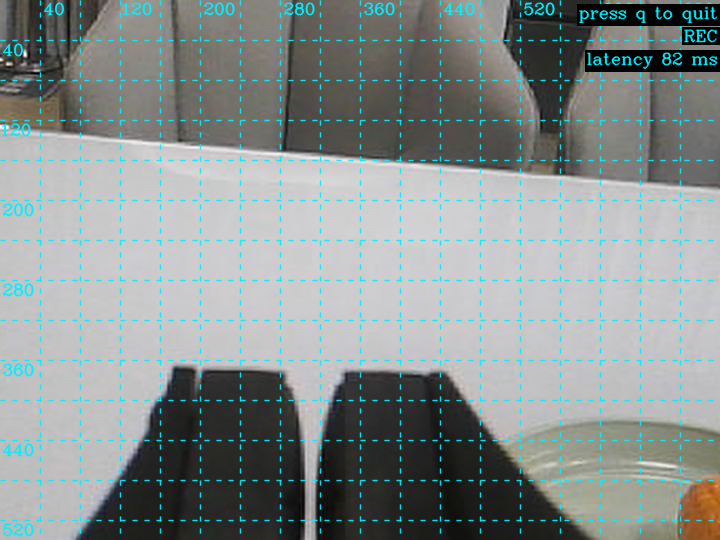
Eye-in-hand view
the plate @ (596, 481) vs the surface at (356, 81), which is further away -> That's the surface at (356, 81).
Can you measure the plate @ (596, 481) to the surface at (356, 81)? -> That's roughly 0.762 metres.
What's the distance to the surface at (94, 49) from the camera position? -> About 1.047 metres from the camera.
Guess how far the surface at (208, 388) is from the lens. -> I'd estimate 0.105 metres.
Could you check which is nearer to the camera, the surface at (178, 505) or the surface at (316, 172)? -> The closer one is the surface at (178, 505).
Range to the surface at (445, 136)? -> Approximately 1.121 metres.
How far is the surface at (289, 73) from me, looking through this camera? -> Around 1.174 metres.
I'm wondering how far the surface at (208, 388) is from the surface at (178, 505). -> Estimated: 0.019 metres.
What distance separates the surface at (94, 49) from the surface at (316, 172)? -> Close to 0.334 metres.
